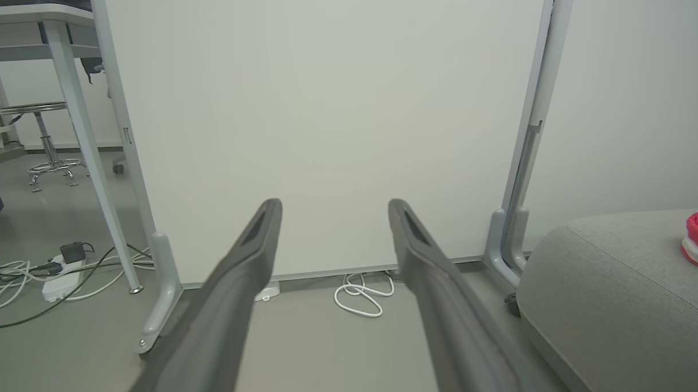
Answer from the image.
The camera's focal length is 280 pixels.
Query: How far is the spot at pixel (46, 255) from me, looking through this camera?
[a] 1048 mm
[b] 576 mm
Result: [a] 1048 mm
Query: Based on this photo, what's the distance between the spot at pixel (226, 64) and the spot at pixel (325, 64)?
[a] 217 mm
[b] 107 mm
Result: [a] 217 mm
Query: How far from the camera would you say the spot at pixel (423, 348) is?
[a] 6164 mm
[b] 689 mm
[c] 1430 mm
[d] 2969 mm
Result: [b] 689 mm
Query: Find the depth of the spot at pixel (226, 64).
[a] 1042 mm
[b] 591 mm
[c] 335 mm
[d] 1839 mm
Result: [b] 591 mm
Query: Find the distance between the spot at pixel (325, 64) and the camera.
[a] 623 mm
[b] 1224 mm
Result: [a] 623 mm
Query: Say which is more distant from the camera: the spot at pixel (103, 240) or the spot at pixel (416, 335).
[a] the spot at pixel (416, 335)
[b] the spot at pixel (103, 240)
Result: [b] the spot at pixel (103, 240)
